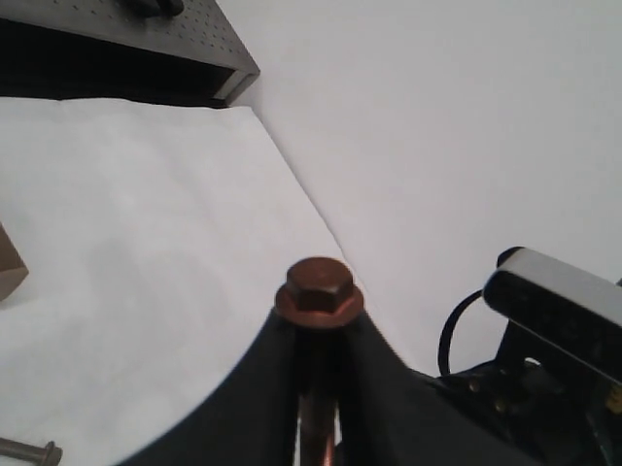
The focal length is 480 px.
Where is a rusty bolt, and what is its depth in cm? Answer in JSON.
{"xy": [318, 296], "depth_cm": 10.0}
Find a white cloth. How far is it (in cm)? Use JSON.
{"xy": [158, 222], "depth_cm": 52.4}
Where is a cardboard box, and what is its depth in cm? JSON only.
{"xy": [14, 271], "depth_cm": 32.7}
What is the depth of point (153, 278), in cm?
47.7
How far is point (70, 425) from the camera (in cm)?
34.9
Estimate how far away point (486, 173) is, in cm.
66.9
